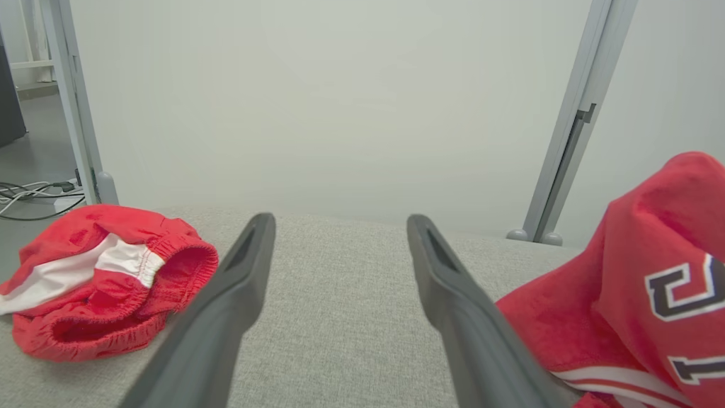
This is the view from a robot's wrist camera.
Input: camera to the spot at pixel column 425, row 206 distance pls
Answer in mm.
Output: 731 mm
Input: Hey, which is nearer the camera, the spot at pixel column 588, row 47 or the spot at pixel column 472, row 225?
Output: the spot at pixel column 588, row 47
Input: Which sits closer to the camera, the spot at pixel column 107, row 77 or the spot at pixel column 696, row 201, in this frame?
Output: the spot at pixel column 696, row 201
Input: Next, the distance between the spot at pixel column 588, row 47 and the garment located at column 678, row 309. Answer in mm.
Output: 570 mm
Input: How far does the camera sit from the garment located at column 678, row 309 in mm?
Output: 159 mm
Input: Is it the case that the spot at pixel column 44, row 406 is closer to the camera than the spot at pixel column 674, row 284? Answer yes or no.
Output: no
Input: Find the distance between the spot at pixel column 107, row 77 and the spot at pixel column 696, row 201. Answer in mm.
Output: 937 mm
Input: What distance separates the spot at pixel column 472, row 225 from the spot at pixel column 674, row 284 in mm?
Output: 576 mm
